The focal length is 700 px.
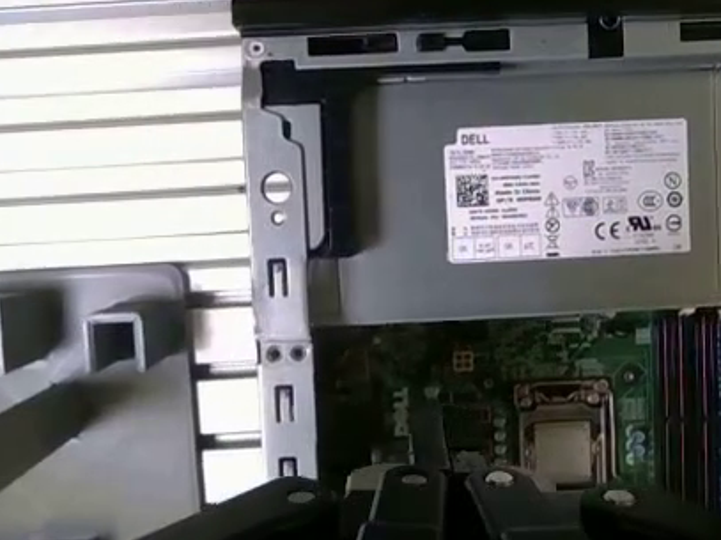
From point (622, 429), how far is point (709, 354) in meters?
0.059

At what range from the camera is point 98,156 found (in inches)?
14.89

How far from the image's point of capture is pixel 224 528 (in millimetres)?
104

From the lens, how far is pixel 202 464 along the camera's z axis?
0.392 metres

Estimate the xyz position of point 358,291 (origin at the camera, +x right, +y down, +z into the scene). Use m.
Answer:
(0.000, 0.007, 0.224)

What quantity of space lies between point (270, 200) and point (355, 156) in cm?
3.2

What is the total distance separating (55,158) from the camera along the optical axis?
37.9 cm

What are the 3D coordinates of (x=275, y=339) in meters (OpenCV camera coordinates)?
(-0.025, 0.020, 0.211)

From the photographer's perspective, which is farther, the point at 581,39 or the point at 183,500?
the point at 183,500

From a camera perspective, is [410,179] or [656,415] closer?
[410,179]

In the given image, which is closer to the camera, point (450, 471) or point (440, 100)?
point (450, 471)

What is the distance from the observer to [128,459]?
38.8 cm

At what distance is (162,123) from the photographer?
14.76 inches

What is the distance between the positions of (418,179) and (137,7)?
0.230 metres

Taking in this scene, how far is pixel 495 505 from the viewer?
0.368 feet

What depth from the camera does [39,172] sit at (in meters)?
0.380

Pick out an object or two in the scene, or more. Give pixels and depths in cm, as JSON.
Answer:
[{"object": "green motherboard", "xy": [397, 378], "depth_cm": 37.1}, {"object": "grey power supply", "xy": [404, 218], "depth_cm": 22.2}]

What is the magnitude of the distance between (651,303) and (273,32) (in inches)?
5.73
